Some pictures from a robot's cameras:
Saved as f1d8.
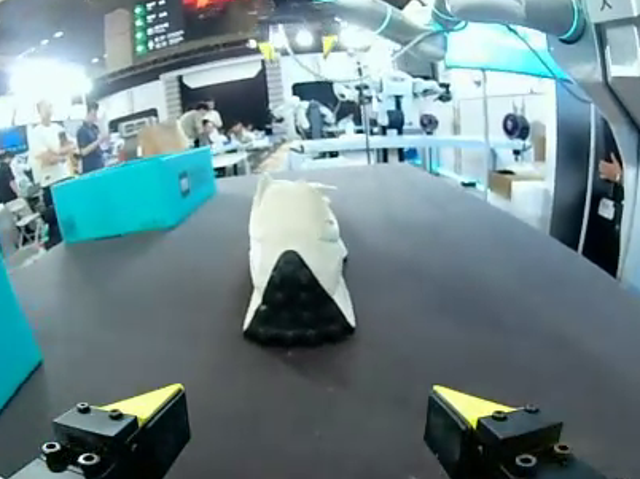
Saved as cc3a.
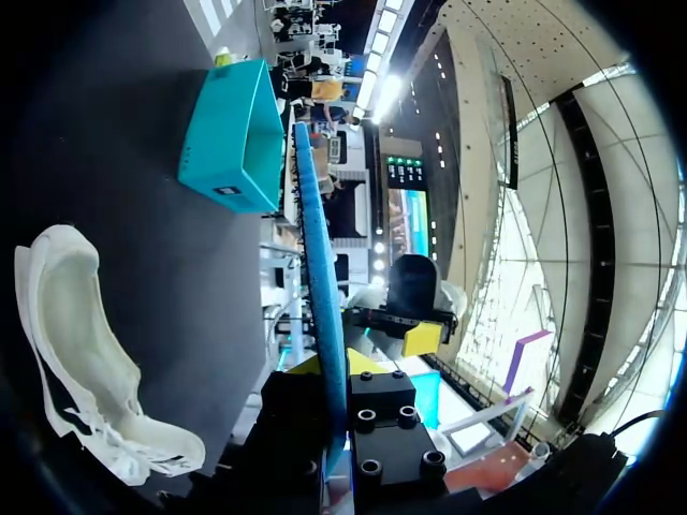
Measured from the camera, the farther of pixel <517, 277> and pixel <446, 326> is pixel <517, 277>.
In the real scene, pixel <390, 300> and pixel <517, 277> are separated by 5.6 meters, point to point.
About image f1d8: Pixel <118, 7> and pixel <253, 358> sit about 7.4 meters from each other.
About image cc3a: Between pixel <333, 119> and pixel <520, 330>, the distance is 5.7 meters.
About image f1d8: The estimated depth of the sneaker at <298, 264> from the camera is 0.2 meters.
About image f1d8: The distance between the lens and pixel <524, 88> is 2.9 meters.
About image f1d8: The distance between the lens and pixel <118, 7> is 4.5 meters.
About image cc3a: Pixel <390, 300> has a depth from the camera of 0.3 meters.
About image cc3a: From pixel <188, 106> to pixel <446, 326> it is 0.6 meters.
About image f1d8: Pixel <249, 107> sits 5.8 meters from the camera.
